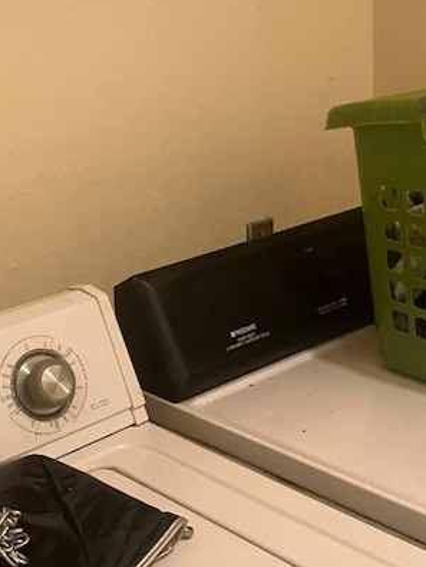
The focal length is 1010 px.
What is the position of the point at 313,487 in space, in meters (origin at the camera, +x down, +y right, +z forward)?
(0.20, 0.10, 1.01)

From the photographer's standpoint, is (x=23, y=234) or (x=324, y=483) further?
(x=23, y=234)

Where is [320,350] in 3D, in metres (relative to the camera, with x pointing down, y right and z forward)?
(0.09, 0.14, 1.30)

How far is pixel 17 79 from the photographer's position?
48.4 inches

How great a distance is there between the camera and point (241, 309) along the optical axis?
47.4 inches

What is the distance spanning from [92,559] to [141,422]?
28 centimetres

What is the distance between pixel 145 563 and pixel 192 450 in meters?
0.25

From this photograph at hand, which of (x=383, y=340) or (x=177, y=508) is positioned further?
(x=383, y=340)

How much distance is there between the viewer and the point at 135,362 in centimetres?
118

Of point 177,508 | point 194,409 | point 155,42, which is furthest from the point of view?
point 155,42

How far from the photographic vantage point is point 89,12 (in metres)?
1.28

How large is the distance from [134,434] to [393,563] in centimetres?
35

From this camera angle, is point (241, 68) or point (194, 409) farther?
point (241, 68)

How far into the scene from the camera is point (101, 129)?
52.2 inches

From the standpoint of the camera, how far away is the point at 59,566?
33.1 inches

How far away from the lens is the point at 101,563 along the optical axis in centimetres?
84

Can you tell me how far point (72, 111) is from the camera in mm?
1292

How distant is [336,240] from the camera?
1327 millimetres

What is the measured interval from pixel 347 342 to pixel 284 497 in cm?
39

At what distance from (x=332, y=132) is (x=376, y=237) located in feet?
1.49

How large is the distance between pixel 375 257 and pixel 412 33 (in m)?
0.54

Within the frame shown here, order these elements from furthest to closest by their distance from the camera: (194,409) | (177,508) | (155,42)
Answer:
(155,42)
(194,409)
(177,508)

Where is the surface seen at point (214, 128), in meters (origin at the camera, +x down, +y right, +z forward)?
(-0.22, 0.00, 1.45)
